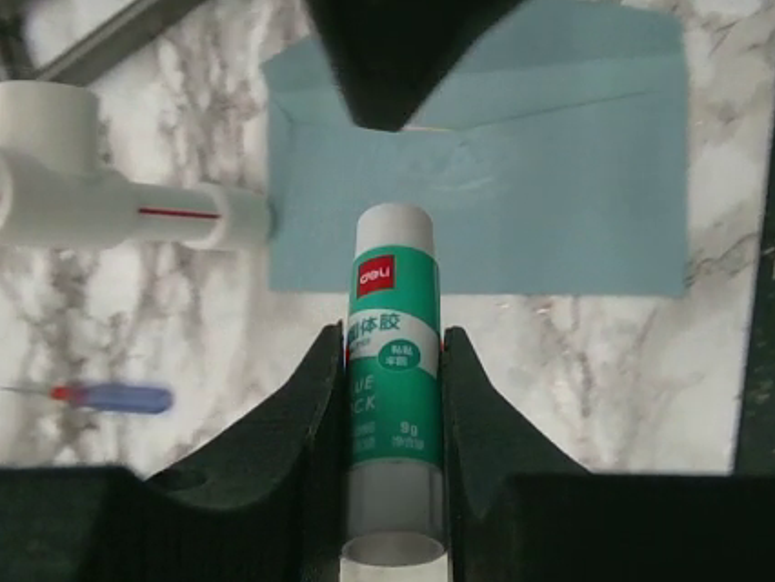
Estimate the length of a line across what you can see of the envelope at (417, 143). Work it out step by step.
Actual size ≈ 22.0 cm
Edge pixels: (268, 143), (686, 143)
Apparent size = 686 − 268 = 418 px
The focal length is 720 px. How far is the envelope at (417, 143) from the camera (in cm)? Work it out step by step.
Depth = focal length × actual size ÷ apparent size = 720 × 22.0 ÷ 418 = 37.9 cm
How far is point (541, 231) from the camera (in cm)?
34.6
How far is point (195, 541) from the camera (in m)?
0.05
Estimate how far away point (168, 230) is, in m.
0.32
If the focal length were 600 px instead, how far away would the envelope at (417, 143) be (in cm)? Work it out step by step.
Depth = focal length × actual size ÷ apparent size = 600 × 22.0 ÷ 418 = 31.6 cm
